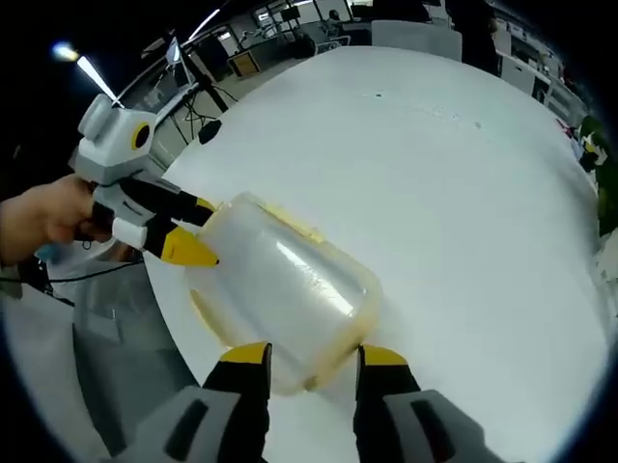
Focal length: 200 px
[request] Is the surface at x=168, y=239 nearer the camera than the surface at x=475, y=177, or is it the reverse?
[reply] the surface at x=168, y=239
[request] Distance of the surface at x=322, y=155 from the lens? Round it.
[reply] 29 centimetres
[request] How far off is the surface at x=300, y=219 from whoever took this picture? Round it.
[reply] 25 centimetres
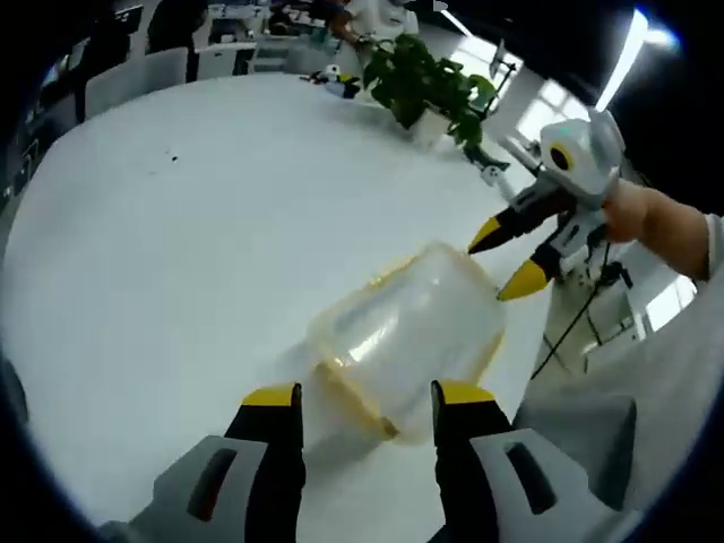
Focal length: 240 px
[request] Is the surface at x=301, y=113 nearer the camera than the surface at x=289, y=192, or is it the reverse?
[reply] the surface at x=289, y=192
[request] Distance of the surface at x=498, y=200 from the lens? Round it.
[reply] 59 centimetres
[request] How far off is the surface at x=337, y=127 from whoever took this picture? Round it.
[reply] 48 centimetres
